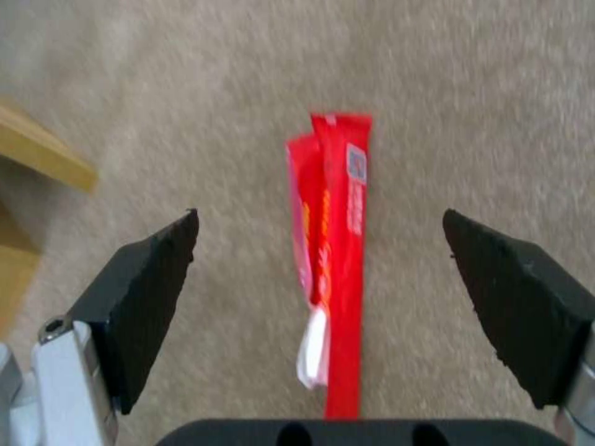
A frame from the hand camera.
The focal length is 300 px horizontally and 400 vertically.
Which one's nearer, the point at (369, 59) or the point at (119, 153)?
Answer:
The point at (369, 59)
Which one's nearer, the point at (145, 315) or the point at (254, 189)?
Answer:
The point at (145, 315)
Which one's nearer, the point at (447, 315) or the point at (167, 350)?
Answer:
The point at (447, 315)
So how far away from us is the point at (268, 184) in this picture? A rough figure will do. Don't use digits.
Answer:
Thirty-three centimetres
